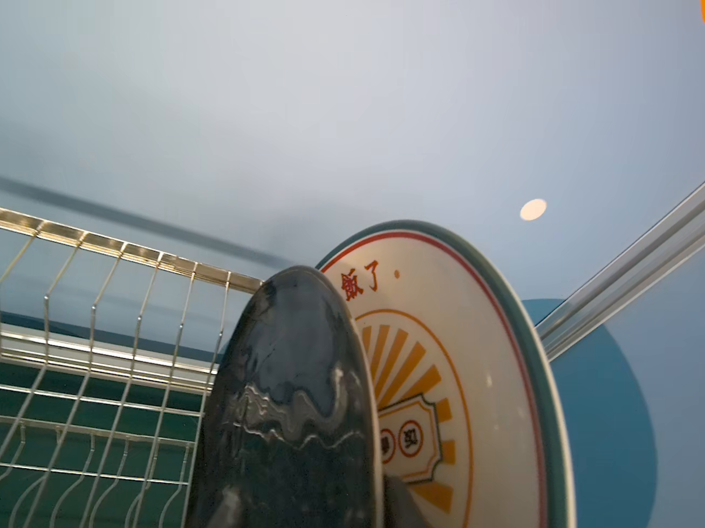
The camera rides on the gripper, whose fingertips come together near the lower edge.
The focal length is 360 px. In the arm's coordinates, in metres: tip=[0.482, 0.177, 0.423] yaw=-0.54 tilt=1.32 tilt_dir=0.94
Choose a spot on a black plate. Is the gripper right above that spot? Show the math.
Black plate: at (289, 393)
Where the gripper would land: (305, 509)
Offset right in the picture ≈ -0.004 m
Offset up in the picture ≈ 0.035 m
Picture right, in the arm's axes = (cos(yaw), sin(yaw)) = (cos(-0.54), sin(-0.54)) = (0.858, -0.514)
Picture up, in the arm's axes = (-sin(yaw), cos(yaw)) = (0.514, 0.858)
Move = offset right × picture right + offset up × picture up = -0.004 × (0.858, -0.514) + 0.035 × (0.514, 0.858) = (0.015, 0.032) m
Target = tip + move = (0.482, 0.177) + (0.015, 0.032) = (0.497, 0.209) m
Distance to move = √(0.015² + 0.032²) = 0.035 m
Lined up (within 0.02 m)? 0.035 ≥ 0.02, so no
